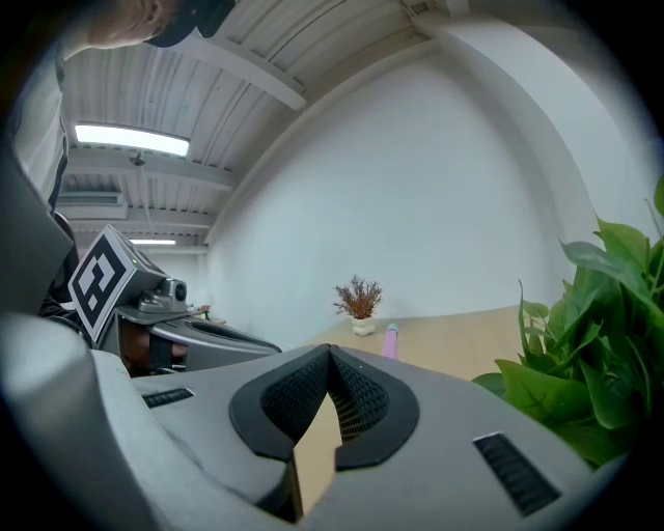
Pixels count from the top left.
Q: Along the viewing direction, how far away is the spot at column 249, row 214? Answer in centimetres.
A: 200.3 centimetres
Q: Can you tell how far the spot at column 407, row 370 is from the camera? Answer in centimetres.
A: 7.2 centimetres
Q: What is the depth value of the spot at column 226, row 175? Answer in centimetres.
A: 223.8 centimetres
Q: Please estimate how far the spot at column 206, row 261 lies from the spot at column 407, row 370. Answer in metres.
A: 5.205 metres
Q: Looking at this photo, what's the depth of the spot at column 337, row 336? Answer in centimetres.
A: 75.9 centimetres
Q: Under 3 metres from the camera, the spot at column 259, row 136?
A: yes
